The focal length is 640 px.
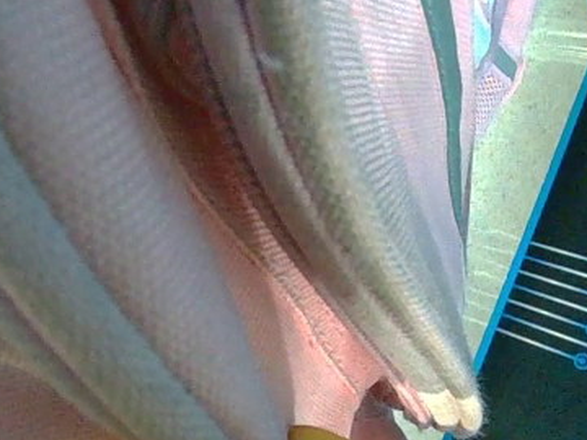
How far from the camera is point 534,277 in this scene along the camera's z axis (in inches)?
30.00

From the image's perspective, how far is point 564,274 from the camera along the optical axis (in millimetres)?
747

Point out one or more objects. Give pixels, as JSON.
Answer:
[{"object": "student bag", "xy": [67, 168]}]

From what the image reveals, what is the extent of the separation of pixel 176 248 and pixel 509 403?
0.742 metres

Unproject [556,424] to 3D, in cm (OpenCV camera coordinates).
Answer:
(28.8, 22.5, 70.4)

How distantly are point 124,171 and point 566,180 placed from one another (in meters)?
0.795

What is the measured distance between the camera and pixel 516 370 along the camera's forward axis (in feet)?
2.426

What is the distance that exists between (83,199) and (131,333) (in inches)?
0.56

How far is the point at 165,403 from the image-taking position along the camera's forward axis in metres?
0.063

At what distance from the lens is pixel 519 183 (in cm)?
65.2

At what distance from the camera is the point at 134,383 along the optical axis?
2.43 inches

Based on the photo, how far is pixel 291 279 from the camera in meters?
0.090

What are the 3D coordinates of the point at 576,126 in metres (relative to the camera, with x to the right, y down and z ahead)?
(0.344, -0.114, 0.792)

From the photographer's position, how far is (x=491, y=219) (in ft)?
2.006
